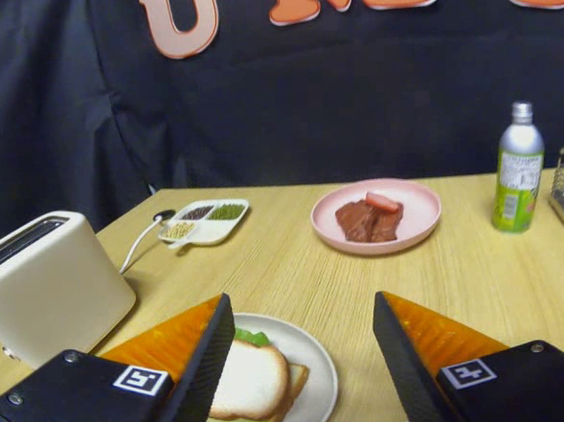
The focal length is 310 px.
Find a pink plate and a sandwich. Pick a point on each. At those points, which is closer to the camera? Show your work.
Pink plate: pixel (409, 192), depth ≈ 51.8 cm
Sandwich: pixel (259, 387), depth ≈ 19.7 cm
Comparison: 19.7 < 51.8
Closer to the camera: sandwich
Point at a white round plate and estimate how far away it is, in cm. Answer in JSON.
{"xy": [303, 350], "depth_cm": 24.5}
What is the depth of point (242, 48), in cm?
70.5
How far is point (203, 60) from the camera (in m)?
0.77
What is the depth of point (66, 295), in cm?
24.8
